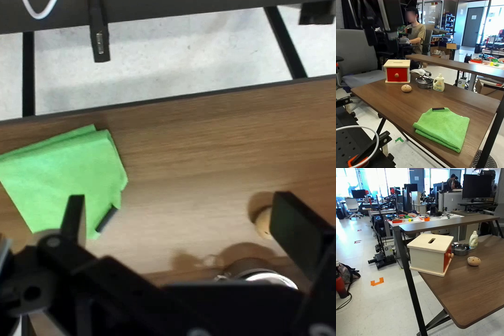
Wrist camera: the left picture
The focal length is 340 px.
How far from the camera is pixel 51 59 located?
3.224 ft

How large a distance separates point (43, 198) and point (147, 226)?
155 millimetres

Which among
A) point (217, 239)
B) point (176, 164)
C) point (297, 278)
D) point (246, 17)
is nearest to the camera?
point (176, 164)

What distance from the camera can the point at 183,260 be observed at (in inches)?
21.28

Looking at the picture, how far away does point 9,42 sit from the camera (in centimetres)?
95.7

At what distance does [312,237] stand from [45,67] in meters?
1.007

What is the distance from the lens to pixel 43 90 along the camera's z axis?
1.020m

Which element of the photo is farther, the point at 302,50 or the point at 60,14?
the point at 302,50

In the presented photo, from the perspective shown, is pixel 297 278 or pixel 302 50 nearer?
pixel 297 278

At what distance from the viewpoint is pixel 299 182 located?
48.8 cm

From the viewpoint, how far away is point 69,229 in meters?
0.121

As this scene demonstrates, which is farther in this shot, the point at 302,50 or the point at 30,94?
the point at 302,50

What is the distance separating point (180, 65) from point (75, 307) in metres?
1.014

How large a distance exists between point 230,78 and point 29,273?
1.057 m

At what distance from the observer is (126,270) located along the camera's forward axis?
92mm

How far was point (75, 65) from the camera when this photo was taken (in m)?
1.001

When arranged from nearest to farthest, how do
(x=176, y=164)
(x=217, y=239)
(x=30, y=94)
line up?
(x=176, y=164) → (x=217, y=239) → (x=30, y=94)

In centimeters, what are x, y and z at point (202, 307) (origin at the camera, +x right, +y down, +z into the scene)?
(0.8, 3.4, 8.6)

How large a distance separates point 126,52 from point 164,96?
7.05 inches

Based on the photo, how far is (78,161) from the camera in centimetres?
41.2

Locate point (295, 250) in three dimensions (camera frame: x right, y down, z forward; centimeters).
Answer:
(5.1, 3.4, 14.7)

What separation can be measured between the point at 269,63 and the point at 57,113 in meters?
0.847

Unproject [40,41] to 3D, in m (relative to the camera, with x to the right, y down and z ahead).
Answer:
(-0.370, -0.369, 0.956)
